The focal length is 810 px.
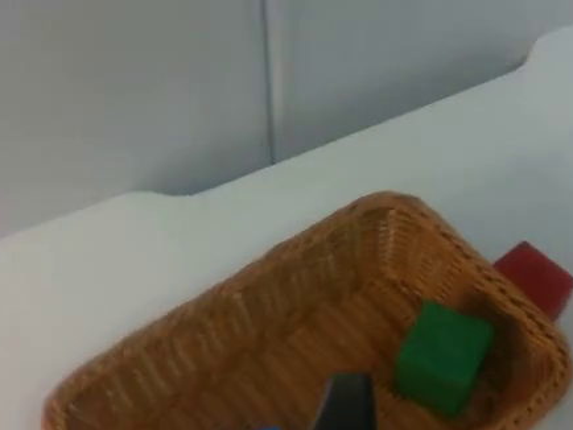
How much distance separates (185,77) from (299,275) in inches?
6.99

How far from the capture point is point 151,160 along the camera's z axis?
26.17 inches

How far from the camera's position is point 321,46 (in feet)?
2.170

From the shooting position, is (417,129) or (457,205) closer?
(457,205)

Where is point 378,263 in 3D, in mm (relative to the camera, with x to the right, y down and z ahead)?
(68, 36, 600)

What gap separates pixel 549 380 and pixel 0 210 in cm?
41.5

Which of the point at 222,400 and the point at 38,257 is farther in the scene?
the point at 38,257

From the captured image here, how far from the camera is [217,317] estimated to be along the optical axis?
0.540m

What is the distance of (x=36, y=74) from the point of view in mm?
554

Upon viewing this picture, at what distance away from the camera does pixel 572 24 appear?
2.636 ft

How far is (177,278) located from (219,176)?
0.130 m

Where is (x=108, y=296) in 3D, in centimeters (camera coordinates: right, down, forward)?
(-13.3, 6.1, 61.5)

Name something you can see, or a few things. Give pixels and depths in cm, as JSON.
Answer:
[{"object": "wicker basket", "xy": [225, 322], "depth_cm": 54.5}]

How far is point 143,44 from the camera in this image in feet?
1.894

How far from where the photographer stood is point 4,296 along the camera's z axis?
0.619m

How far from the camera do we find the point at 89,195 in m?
0.661

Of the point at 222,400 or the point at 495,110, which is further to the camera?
the point at 495,110

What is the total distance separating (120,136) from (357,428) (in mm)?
558
